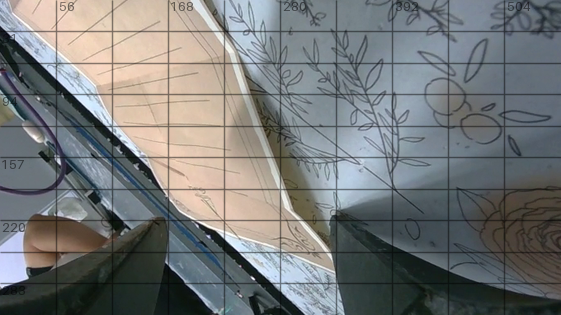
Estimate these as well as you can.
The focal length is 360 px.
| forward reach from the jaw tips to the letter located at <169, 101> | 6.8cm. |
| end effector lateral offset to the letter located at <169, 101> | Left by 4.1cm. |
